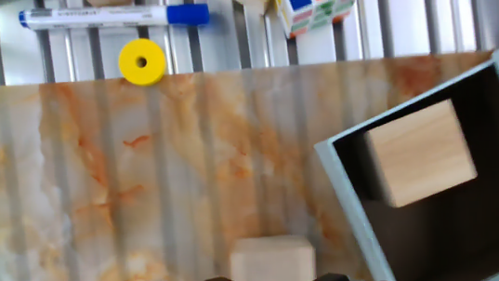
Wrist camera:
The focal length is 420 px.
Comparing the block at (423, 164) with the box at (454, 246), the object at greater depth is the box.
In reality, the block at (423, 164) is 63mm wide.
